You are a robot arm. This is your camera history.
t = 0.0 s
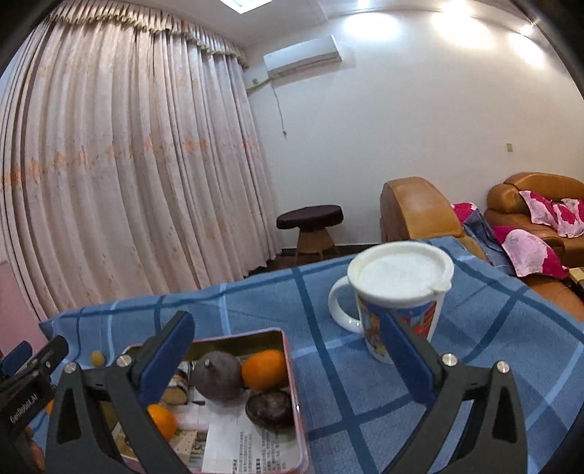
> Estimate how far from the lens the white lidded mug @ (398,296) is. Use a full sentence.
In this image, the depth of the white lidded mug @ (398,296) is roughly 0.146 m.
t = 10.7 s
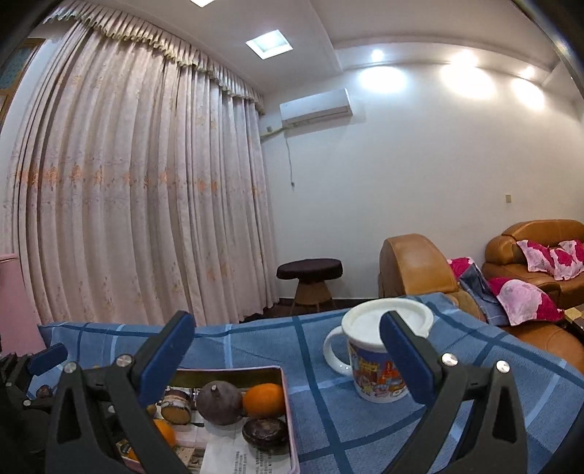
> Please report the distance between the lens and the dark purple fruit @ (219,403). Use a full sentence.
The dark purple fruit @ (219,403) has a depth from the camera of 0.174 m.
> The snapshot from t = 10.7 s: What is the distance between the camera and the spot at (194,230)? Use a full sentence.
The distance from the camera to the spot at (194,230) is 1.540 m.
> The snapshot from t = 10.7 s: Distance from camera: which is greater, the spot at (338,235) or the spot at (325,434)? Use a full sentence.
As for the spot at (338,235) and the spot at (325,434), the farther away is the spot at (338,235).
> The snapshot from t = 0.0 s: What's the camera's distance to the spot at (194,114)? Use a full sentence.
Looking through the camera, the spot at (194,114) is about 1.442 m away.
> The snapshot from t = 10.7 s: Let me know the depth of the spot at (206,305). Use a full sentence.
Measured from the camera, the spot at (206,305) is 1.598 m away.
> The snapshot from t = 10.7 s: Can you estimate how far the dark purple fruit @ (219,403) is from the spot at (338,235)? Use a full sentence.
The segment joining the spot at (338,235) and the dark purple fruit @ (219,403) has a length of 2.345 m.
